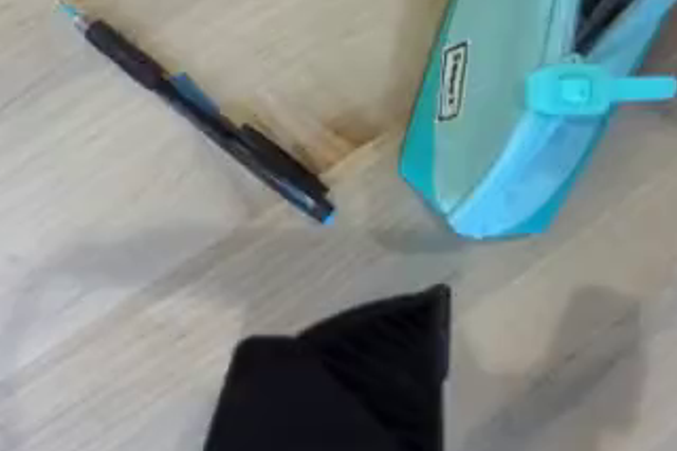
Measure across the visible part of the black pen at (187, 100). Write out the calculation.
Real size ~ 14.7 cm
Opposite edges: (60, 3), (332, 211)
Size in the image = sqrt((332 - 60)**2 + (211 - 3)**2) = 342 px
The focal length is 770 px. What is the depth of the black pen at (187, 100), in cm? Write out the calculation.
Distance from the camera = focal length * real size / size in the image = 770 * 14.7 / 342 = 33.1 cm
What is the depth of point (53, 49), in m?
0.331
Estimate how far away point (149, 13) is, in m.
0.341
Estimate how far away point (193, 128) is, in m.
0.342
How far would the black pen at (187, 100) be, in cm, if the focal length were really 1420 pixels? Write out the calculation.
Distance from the camera = focal length * real size / size in the image = 1420 * 14.7 / 342 = 61.0 cm
